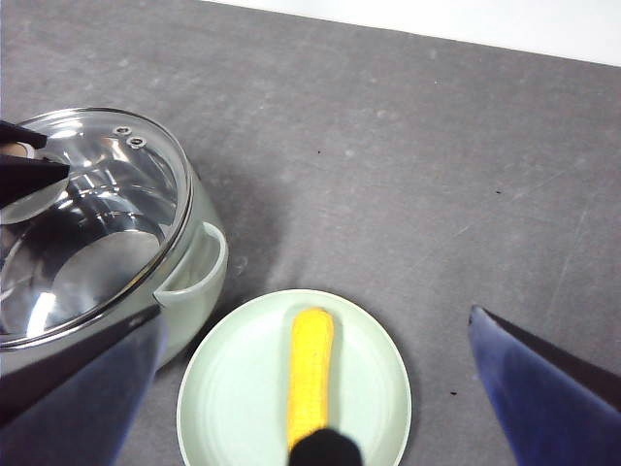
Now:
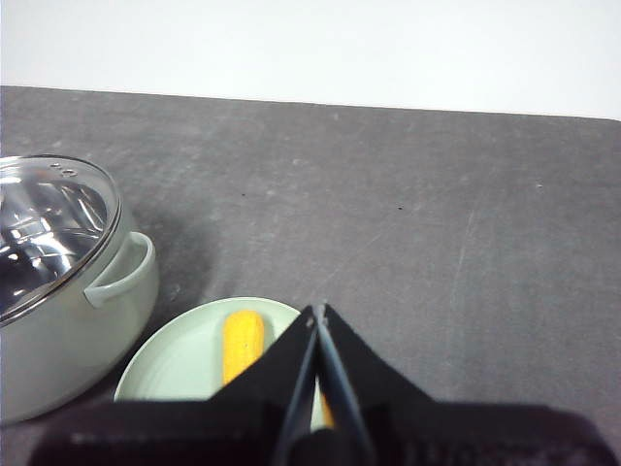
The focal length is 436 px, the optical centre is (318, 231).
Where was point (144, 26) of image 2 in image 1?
out of view
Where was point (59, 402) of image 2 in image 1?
hidden
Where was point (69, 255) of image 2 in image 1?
[136, 215]
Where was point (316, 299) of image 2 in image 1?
[391, 297]
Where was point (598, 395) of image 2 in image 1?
out of view
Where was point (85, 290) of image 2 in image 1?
[156, 293]
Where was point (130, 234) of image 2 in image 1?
[202, 225]
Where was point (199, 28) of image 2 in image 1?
out of view
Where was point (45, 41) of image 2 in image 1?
out of view
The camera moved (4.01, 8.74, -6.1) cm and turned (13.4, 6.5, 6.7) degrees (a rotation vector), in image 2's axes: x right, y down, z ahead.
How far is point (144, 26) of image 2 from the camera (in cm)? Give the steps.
Match in image 1: out of view, so can't triangulate
Estimated depth: about 79.5 cm
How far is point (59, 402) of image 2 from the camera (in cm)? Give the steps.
Match in image 1: hidden, so can't triangulate
Estimated depth: about 38.3 cm
